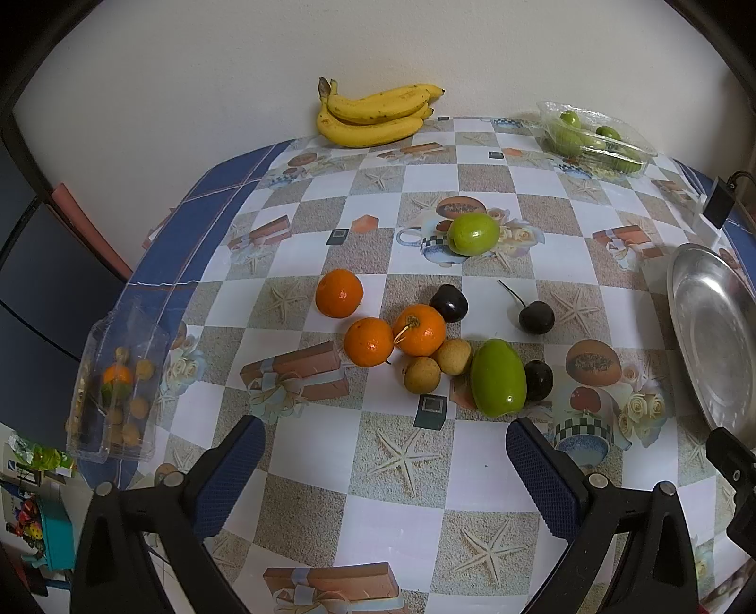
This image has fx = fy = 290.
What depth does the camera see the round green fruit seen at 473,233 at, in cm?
22.0 centimeters
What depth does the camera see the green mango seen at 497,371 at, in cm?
16.5 centimeters
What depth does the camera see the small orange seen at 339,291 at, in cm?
21.7 centimeters
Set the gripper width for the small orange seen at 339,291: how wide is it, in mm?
36 millimeters
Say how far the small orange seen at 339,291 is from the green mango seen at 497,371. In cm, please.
12.7 centimeters
